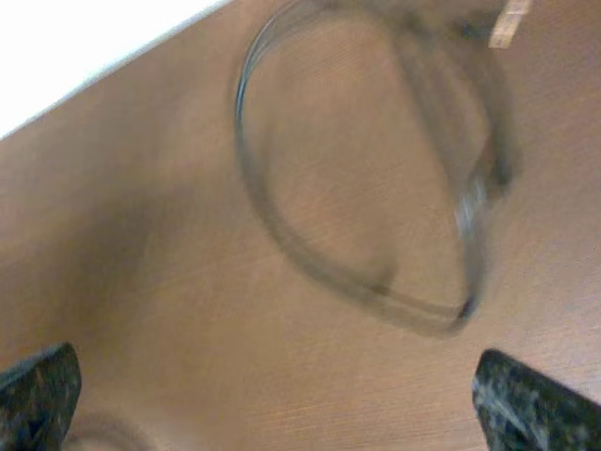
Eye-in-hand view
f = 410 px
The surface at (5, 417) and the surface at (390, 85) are 29.7 centimeters apart.
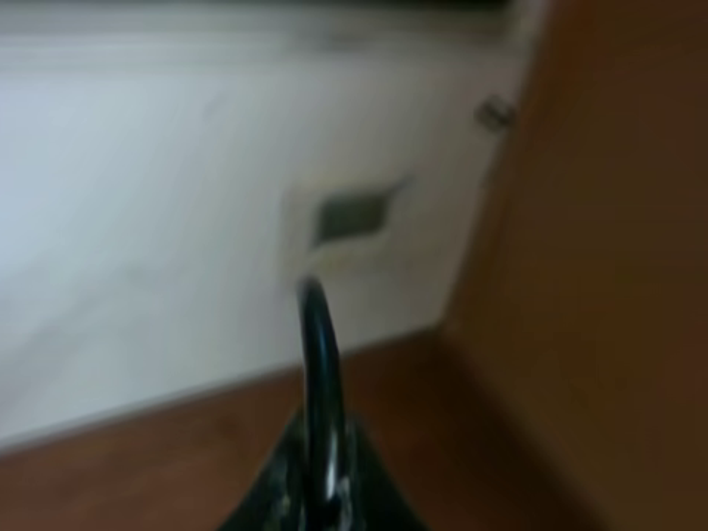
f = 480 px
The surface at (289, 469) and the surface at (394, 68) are 39.9 centimeters apart.
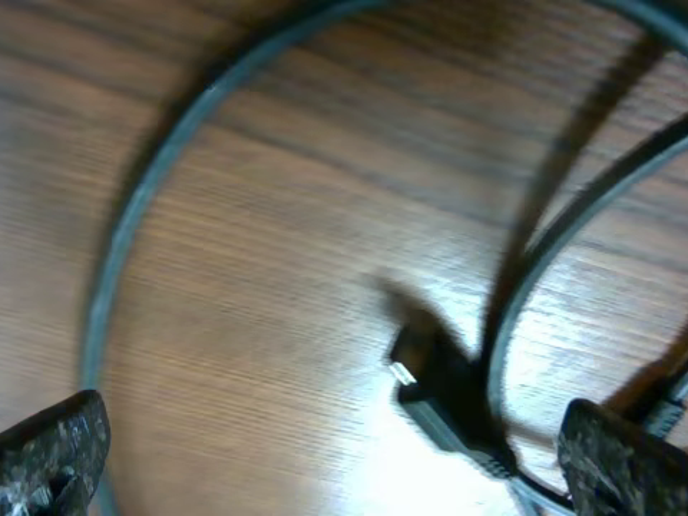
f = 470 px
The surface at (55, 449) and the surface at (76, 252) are 5.4 centimeters apart.
